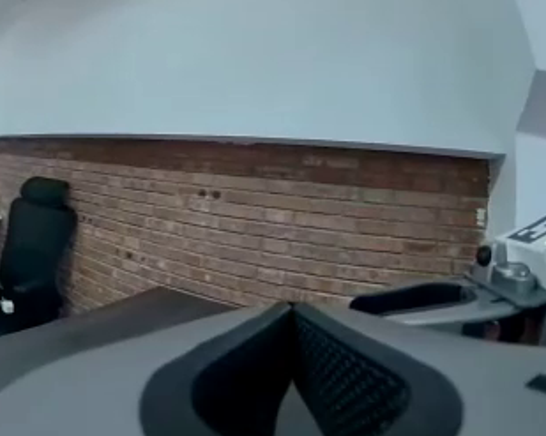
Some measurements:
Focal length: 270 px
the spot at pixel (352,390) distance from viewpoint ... 80 mm
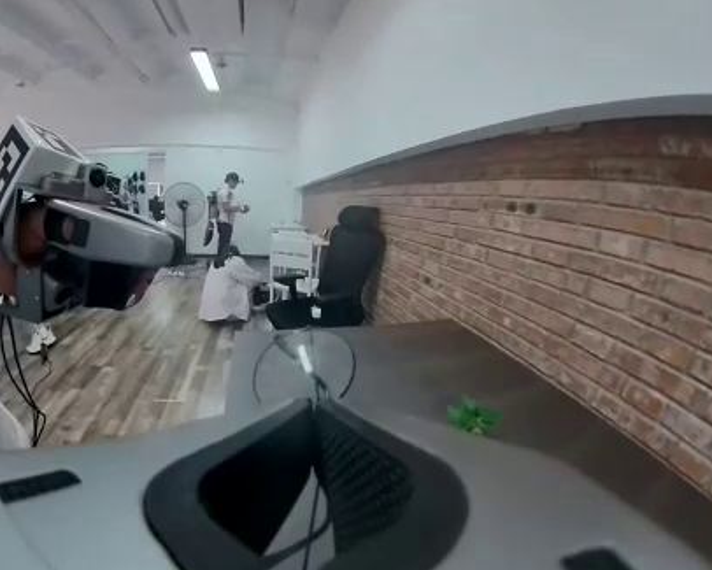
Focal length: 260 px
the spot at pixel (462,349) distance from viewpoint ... 806 mm
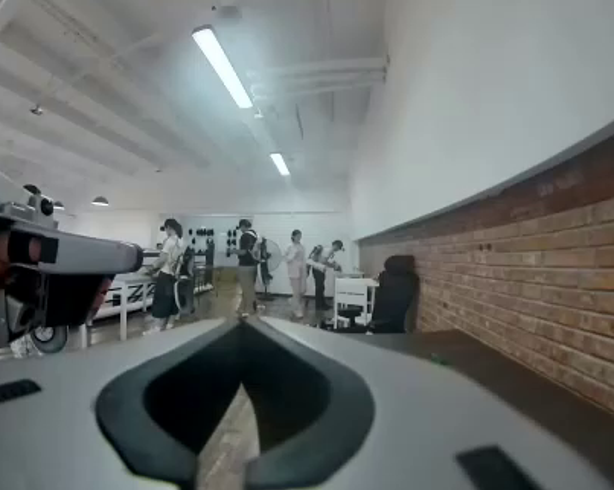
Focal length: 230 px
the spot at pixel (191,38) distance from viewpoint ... 1564 mm
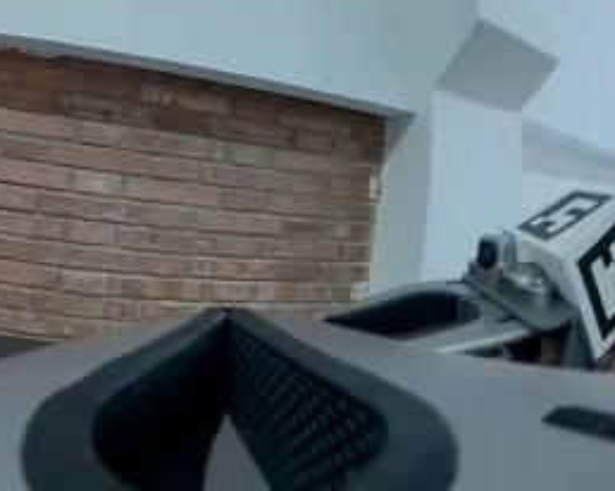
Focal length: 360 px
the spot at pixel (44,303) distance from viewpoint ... 719 mm
